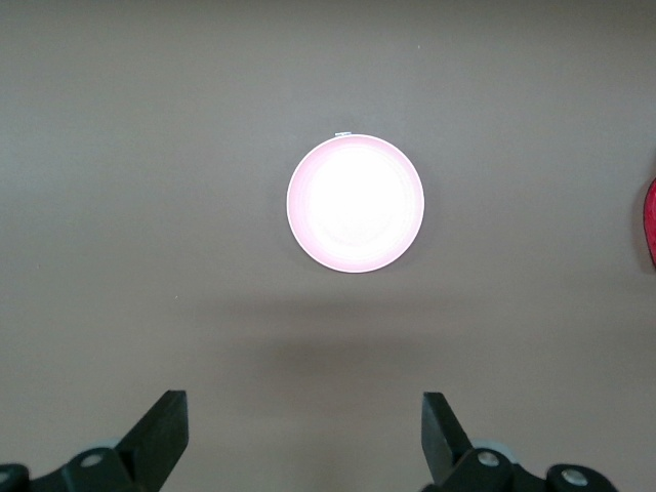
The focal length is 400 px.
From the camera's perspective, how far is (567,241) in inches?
23.33

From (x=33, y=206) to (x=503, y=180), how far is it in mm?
721

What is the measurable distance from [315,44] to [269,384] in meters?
0.52

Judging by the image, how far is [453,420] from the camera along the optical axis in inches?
5.01

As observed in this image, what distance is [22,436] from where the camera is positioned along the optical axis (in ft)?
2.13

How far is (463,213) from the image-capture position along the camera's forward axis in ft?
1.95

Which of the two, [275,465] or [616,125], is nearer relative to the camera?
[616,125]

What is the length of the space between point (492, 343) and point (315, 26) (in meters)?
0.55

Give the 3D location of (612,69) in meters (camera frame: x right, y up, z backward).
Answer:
(0.404, 0.260, -0.566)

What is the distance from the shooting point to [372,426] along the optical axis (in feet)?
2.07

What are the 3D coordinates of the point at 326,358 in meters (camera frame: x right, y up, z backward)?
(-0.007, -0.169, -0.622)

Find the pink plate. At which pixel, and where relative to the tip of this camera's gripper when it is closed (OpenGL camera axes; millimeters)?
(354, 204), offset (44, 131, -428)

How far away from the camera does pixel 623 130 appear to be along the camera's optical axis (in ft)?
1.88

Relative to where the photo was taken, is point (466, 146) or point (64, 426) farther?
point (64, 426)

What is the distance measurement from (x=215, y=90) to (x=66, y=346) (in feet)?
1.54

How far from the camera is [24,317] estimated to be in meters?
0.63

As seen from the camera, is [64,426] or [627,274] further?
[64,426]

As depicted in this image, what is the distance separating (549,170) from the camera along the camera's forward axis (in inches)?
22.96
